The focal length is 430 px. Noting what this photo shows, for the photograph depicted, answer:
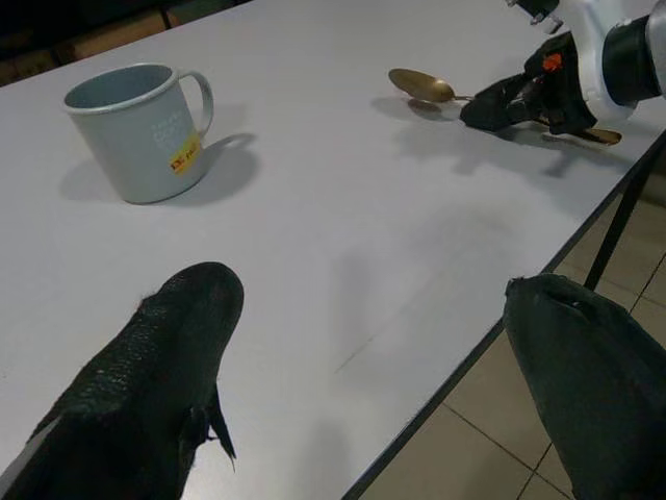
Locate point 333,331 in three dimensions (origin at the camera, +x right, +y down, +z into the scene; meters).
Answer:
(-0.001, 0.043, 0.224)

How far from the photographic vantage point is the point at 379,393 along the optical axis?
0.199 m

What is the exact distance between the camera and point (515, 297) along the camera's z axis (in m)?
0.095

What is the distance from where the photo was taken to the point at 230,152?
1.189 ft

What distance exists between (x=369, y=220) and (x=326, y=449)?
0.147 metres

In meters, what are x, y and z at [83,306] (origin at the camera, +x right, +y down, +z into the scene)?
(-0.151, 0.034, 0.253)

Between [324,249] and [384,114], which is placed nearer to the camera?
[324,249]

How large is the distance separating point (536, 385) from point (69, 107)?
30.1 cm

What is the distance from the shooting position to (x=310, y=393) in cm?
20.2

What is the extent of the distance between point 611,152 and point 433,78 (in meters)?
0.151

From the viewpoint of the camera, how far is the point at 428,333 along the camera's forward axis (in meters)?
0.219

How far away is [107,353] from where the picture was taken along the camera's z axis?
63mm

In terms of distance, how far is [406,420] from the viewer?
0.190 metres

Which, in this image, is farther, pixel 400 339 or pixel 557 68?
pixel 557 68

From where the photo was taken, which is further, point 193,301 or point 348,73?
point 348,73

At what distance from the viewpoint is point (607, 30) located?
24.5 centimetres

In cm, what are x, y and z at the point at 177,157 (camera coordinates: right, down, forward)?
(-11.5, -6.7, 30.7)

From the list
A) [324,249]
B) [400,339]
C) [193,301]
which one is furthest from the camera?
[324,249]

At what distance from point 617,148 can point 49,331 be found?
0.395 meters

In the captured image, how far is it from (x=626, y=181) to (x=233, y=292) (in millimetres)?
306

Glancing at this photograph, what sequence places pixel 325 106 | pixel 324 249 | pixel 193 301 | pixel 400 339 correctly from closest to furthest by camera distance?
1. pixel 193 301
2. pixel 400 339
3. pixel 324 249
4. pixel 325 106

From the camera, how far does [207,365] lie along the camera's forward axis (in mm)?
79

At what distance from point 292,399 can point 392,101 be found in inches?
11.65
